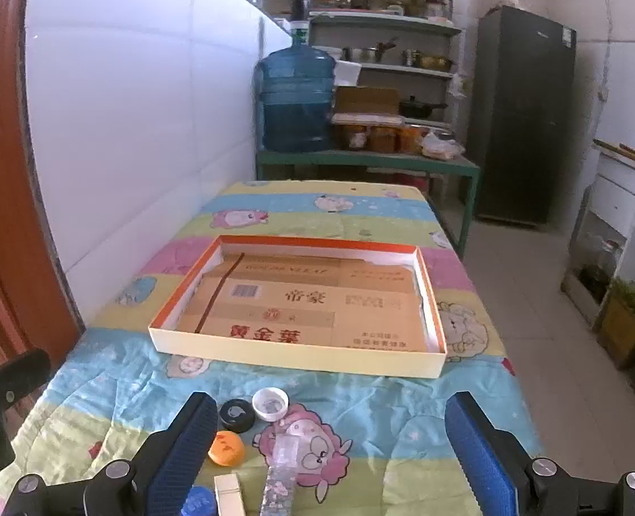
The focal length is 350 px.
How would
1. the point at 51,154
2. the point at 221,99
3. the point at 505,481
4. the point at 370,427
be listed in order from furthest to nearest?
1. the point at 221,99
2. the point at 51,154
3. the point at 370,427
4. the point at 505,481

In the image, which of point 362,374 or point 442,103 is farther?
point 442,103

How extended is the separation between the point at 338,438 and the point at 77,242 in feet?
1.231

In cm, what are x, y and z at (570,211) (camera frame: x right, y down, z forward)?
(170.5, -38.1, 190.5)

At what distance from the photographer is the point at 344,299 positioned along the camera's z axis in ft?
1.381

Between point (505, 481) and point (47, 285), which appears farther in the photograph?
point (47, 285)

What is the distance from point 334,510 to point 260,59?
1.315 m

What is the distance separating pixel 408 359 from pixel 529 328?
3.818 ft

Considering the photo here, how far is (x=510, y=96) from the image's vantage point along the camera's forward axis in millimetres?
1736

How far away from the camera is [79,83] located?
31.8 cm

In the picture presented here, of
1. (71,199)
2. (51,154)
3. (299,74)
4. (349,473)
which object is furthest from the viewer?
(299,74)

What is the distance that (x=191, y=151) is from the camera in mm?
683

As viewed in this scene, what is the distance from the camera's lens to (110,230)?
0.430 m

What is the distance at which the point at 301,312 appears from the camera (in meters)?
0.401

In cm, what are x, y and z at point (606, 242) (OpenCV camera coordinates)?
(128.2, -12.0, 116.5)

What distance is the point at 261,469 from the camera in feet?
0.747

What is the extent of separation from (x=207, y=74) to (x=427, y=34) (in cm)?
200.9

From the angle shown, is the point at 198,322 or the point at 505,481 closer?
the point at 505,481

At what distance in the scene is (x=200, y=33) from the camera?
623mm

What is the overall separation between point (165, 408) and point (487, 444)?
0.286m

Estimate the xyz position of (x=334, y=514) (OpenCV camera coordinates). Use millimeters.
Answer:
(10, 177, 195)

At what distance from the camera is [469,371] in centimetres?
31.8

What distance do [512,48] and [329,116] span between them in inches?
54.75
